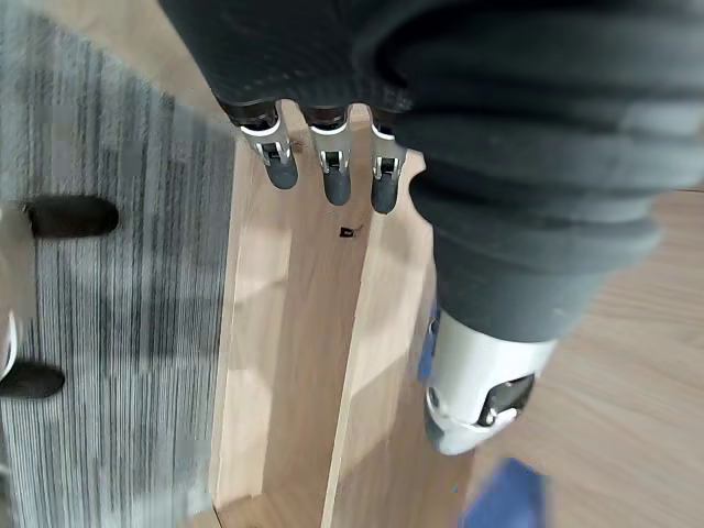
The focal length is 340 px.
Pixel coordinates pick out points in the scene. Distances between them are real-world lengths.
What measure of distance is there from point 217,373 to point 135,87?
21.92 inches

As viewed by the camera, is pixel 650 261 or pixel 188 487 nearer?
pixel 650 261

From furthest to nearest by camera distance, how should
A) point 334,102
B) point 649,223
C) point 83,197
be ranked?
point 83,197
point 334,102
point 649,223

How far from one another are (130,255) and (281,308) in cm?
28.9

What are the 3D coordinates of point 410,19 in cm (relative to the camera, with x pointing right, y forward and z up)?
(0.7, 5.0, 3.8)

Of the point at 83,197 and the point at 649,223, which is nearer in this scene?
the point at 649,223

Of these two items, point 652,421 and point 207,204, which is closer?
point 652,421

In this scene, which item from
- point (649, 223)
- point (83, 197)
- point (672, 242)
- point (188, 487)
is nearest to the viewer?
point (649, 223)

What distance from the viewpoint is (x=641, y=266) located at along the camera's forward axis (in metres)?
0.462

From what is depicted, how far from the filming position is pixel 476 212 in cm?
6.1

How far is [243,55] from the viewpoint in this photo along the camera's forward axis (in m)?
0.068

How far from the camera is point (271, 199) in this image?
668 mm

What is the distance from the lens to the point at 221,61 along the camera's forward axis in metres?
0.071

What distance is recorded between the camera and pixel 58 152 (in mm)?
530

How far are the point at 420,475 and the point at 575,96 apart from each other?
1.894 ft

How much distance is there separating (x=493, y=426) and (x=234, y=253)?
2.128 ft

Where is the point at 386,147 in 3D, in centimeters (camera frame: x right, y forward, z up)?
(1.1, 15.0, 5.8)

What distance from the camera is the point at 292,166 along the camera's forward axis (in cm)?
17.4

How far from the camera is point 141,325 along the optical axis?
655 mm

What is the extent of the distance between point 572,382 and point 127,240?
0.768m

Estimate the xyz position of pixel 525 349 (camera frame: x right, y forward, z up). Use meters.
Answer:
(0.035, 0.074, -0.014)

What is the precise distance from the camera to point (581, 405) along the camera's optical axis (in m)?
0.517
